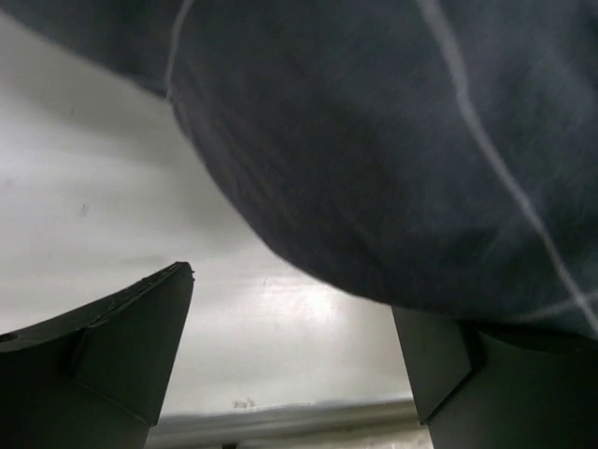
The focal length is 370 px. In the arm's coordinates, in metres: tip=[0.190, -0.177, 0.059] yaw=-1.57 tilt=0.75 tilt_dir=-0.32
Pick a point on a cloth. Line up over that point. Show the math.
Cloth: at (482, 177)
Going straight down, the gripper lands at: (262, 240)
Gap right in the image ≈ 0.025 m
Gap up in the image ≈ 0.040 m
Image right, in the arm's axes = (cos(yaw), sin(yaw)) = (cos(-1.57), sin(-1.57)) = (0.001, -1.000)
Image up, in the arm's axes = (-sin(yaw), cos(yaw)) = (1.000, 0.001)
Move = gap right · image right + gap up · image up = 0.025 · (0.001, -1.000) + 0.040 · (1.000, 0.001) = (0.040, -0.025) m
Target = tip + move = (0.190, -0.177) + (0.040, -0.025) = (0.230, -0.202) m
Distance to move = √(0.040² + (-0.025)²) = 0.047 m
Lined up already (within 0.02 m)? 0.047 ≥ 0.02, so no
